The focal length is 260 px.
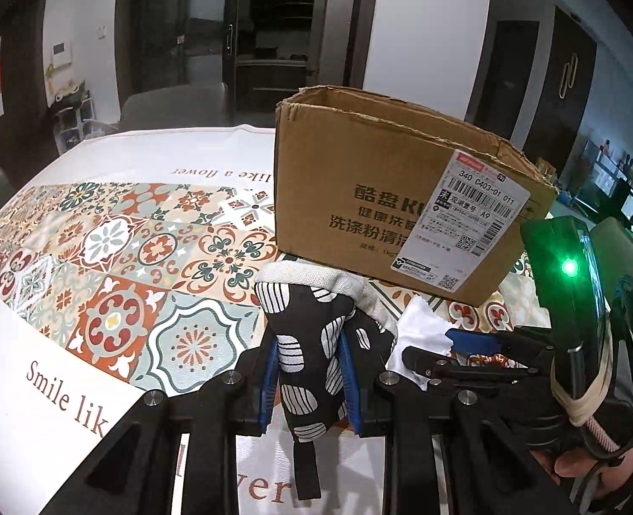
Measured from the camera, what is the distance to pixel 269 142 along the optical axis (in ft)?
1.602

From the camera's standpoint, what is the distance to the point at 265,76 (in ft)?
8.417

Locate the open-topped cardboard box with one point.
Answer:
[355,185]

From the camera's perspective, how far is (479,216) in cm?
17.2

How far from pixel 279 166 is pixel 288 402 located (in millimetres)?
165

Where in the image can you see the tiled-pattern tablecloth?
(119,249)

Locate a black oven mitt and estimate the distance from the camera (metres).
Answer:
(302,301), 0.094 metres

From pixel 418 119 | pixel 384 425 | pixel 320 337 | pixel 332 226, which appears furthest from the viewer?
pixel 418 119

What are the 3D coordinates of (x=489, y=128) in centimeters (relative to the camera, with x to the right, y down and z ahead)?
(203.5, -152.2, 231.9)

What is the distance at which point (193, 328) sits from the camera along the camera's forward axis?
193 mm

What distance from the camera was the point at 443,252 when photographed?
0.204m

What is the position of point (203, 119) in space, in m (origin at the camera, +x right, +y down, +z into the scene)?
(-0.290, -0.358, 0.567)

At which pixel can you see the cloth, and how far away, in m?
[419,326], 0.206 m

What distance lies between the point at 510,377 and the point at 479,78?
3.770 metres

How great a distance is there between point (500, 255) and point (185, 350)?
27.3 cm

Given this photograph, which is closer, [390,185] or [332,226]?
[390,185]

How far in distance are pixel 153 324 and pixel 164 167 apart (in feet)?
1.049

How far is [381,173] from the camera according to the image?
0.578 ft

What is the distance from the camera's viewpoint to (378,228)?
20.8cm

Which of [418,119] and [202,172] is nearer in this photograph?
[418,119]

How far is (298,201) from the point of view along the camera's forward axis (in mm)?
213
